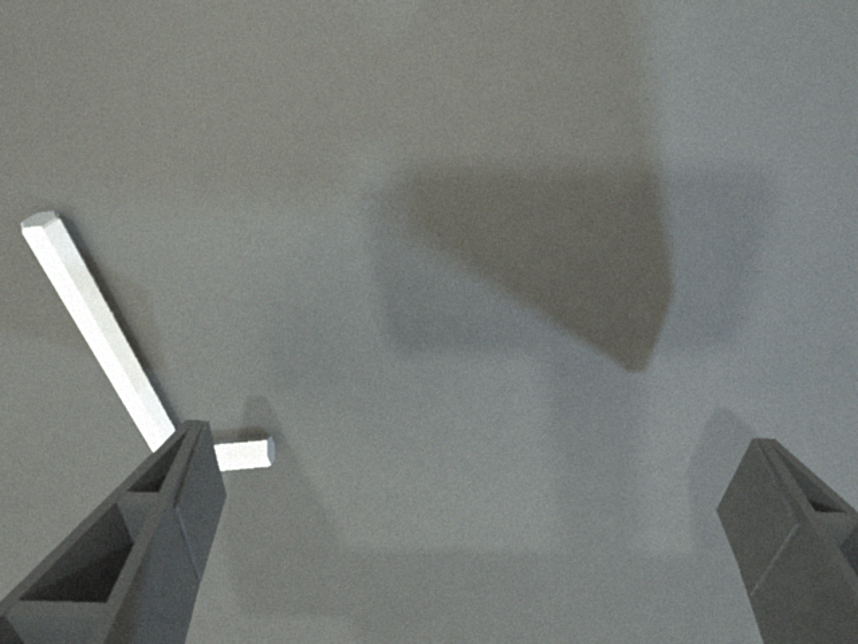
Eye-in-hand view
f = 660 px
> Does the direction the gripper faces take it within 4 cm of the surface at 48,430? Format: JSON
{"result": false}
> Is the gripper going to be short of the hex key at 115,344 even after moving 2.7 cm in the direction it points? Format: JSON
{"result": false}
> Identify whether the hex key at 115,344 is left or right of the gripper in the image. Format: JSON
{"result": "left"}
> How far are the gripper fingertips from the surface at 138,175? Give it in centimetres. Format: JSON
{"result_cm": 6.3}
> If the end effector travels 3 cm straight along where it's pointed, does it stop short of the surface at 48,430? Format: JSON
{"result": false}
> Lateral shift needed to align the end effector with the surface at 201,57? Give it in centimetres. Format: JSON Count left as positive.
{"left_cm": 3.5}
